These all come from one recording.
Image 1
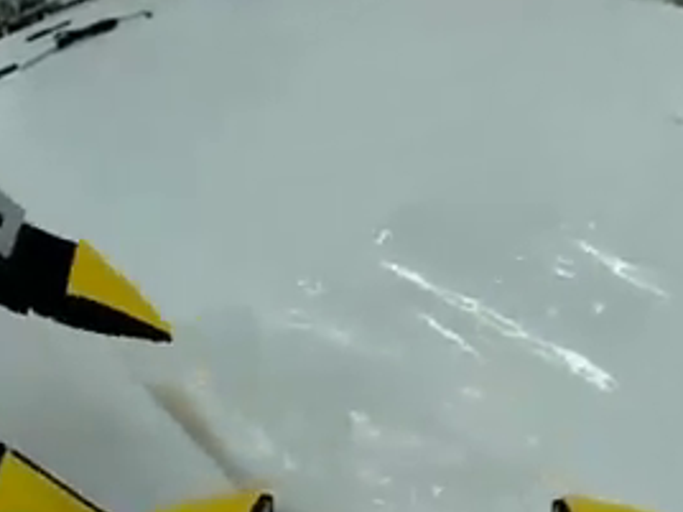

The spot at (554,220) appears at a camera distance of 31.5 cm.
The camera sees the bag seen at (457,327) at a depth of 25.6 cm.
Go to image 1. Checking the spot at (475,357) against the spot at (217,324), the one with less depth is the spot at (475,357).
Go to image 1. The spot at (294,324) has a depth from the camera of 27.0 cm.
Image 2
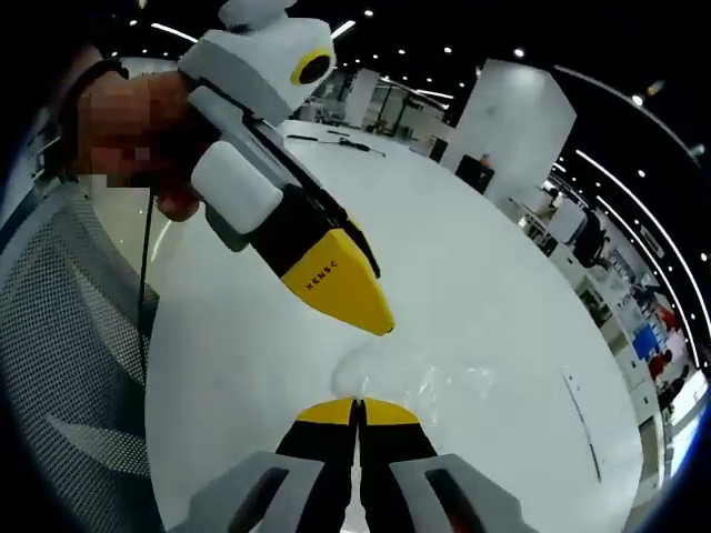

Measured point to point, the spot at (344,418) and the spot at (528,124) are 259.9 cm apart.
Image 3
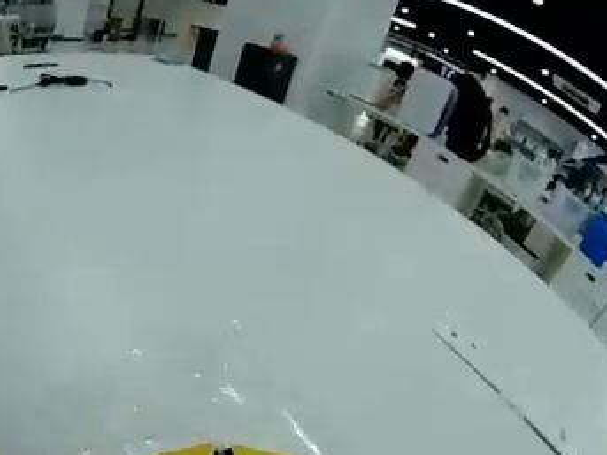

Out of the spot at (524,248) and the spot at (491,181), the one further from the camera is the spot at (524,248).
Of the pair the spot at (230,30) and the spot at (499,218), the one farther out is the spot at (499,218).
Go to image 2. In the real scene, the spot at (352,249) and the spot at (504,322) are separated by 37.1 cm, point to point.
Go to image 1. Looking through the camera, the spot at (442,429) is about 21.2 cm away.
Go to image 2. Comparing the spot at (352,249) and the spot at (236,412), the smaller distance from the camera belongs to the spot at (352,249).
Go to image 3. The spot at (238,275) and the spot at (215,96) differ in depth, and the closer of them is the spot at (238,275).
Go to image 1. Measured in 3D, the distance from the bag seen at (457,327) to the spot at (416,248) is 6.6 cm.
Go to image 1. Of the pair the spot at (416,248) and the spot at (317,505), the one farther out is the spot at (416,248).
